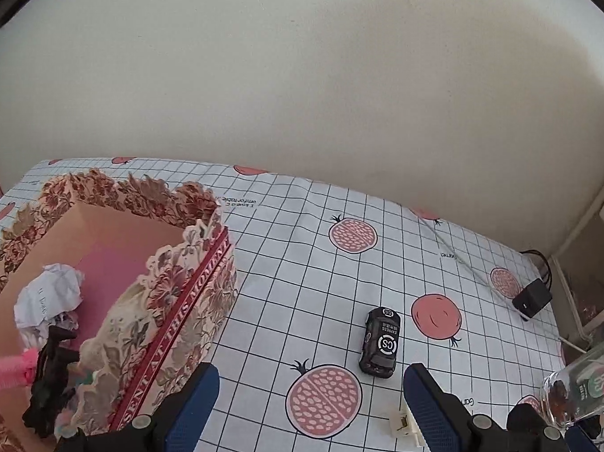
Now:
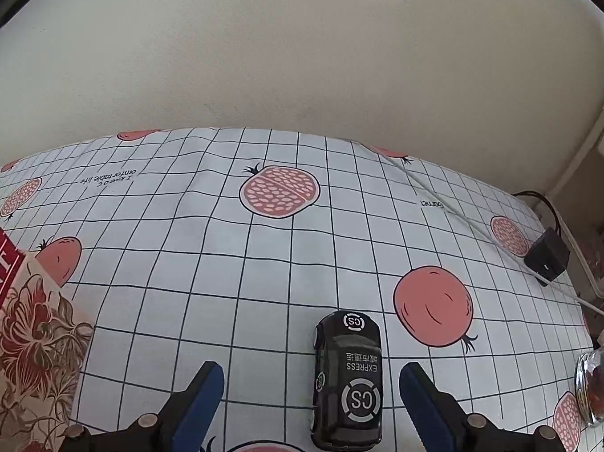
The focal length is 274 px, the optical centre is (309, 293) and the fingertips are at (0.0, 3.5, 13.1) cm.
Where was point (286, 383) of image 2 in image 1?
[349, 339]
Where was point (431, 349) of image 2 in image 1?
[429, 338]
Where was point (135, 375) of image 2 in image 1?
[265, 323]
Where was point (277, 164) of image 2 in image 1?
[352, 217]
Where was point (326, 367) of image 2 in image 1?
[371, 330]
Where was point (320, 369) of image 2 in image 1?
[368, 332]
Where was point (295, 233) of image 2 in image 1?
[360, 263]
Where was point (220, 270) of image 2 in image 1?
[318, 276]
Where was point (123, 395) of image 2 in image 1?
[256, 332]
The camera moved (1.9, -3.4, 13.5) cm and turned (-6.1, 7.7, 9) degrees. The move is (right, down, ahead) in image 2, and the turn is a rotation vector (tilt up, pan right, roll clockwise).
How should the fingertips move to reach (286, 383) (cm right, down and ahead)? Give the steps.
Same point in image 1: (349, 339)
Lens distortion: small
Without the rotation = (349, 339) rotated by (6.1, -7.7, -9) degrees = (316, 305)
Disparity in y = 305 - 383 = -78 px
Pixels from centre = 305 - 293 = 12 px
Depth = (focal length * move down - pixels from centre * move ahead) / disparity = (274 * (-3.4) - 12 * 13.5) / (-78) = (-931.6 - 162) / (-78) = -1093.6 / (-78) = 14.0 cm
Right of the camera ~ -1.2 cm
Down from the camera ~ 4.8 cm
Offset = (right, down, depth) - fingertips = (-1.2, 4.8, 14.0) - (0.0, 3.5, 13.1) = (-1.2, 1.3, 0.9) cm
Between the fingers? maybe
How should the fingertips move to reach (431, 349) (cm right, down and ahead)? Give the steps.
Same point in image 1: (429, 338)
Lens distortion: small
Without the rotation = (429, 338) rotated by (6.1, -7.7, -9) degrees = (390, 292)
Disparity in y = 292 - 349 = -57 px
Pixels from centre = 292 - 293 = -1 px
Depth = (focal length * move down - pixels from centre * move ahead) / disparity = (274 * (-3.4) - (-1) * 13.5) / (-57) = (-931.6 - (-13.5)) / (-57) = -918.1 / (-57) = 16.1 cm
Right of the camera ~ 7.8 cm
Down from the camera ~ 3.5 cm
Offset = (right, down, depth) - fingertips = (7.8, 3.5, 16.1) - (0.0, 3.5, 13.1) = (7.8, 0.0, 3.0) cm
Between the fingers? no
